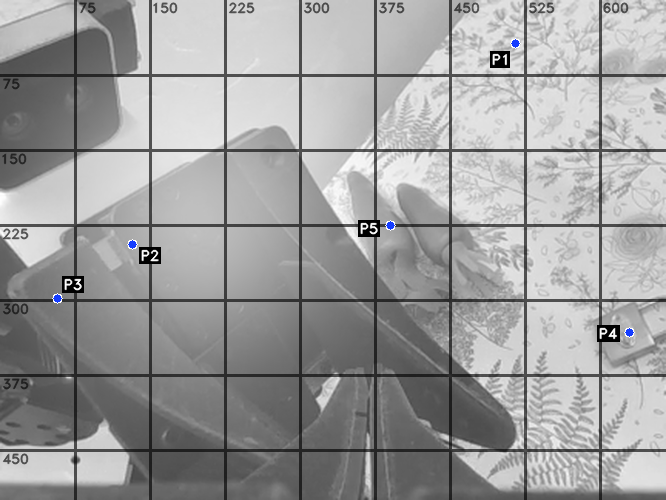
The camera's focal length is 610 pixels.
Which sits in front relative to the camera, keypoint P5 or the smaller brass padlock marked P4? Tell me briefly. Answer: Looks like the smaller brass padlock marked P4.
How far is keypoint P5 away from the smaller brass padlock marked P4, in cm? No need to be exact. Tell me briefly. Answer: Around 24 cm.
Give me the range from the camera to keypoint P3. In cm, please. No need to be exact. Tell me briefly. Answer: Estimated at 15 cm.
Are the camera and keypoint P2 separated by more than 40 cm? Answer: no
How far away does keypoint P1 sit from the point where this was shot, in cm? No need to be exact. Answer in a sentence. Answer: Its depth is about 64 cm.
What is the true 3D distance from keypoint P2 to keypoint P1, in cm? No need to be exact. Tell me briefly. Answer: Close to 56 cm.
